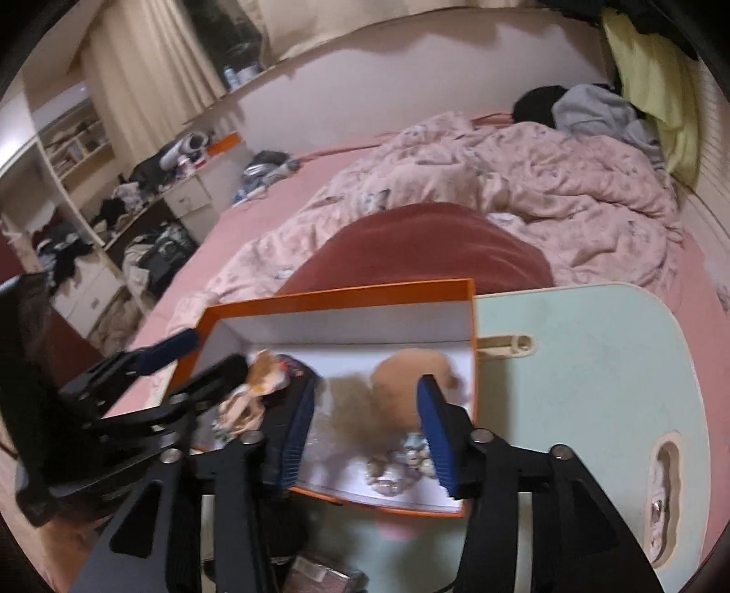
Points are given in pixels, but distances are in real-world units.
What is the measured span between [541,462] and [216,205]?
153.9 cm

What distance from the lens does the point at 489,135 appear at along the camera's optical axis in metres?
0.76

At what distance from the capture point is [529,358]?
183mm

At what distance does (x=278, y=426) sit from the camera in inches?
3.06

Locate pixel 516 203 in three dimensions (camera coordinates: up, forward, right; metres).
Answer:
(0.209, 0.480, 0.297)

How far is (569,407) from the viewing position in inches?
5.83

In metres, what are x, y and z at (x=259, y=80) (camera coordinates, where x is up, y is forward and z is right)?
(1.138, 0.991, -0.538)

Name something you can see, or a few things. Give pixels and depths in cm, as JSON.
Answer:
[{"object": "pale green bench", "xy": [593, 365], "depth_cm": 15.6}, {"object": "pink bed", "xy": [548, 192], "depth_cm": 51.2}, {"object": "tan fur ball", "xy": [406, 388], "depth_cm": 17.3}]

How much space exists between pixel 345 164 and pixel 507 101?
769mm

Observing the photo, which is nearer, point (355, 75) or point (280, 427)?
point (280, 427)

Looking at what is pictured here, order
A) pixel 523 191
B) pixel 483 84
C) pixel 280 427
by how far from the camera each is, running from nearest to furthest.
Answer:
pixel 280 427, pixel 523 191, pixel 483 84

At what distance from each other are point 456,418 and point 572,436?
0.419 feet

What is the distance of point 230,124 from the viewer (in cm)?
118.9

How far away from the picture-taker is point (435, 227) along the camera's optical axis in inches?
11.92

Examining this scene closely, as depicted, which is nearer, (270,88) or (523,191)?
(523,191)

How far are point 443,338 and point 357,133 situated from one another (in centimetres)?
132.0

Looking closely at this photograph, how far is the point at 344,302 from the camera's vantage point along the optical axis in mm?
205

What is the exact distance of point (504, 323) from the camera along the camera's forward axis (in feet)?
0.68
